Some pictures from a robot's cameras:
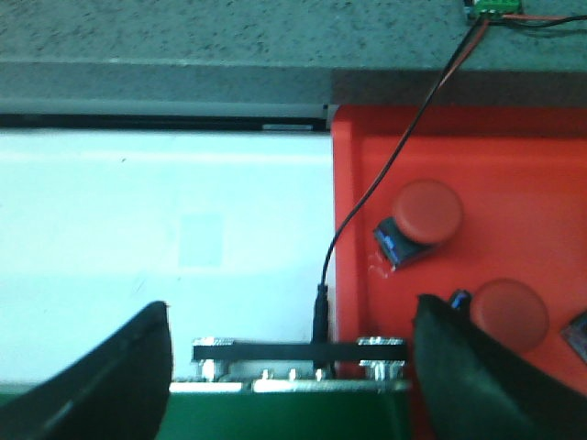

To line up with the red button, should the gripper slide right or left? right
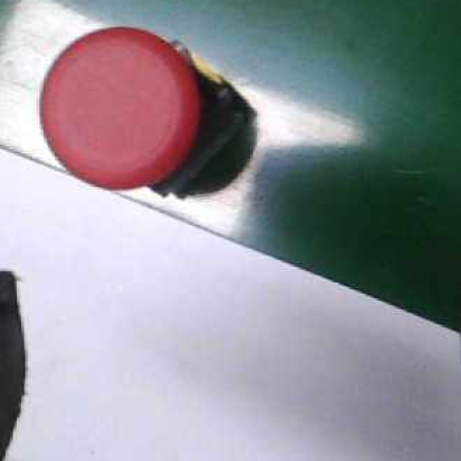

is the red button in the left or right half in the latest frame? left
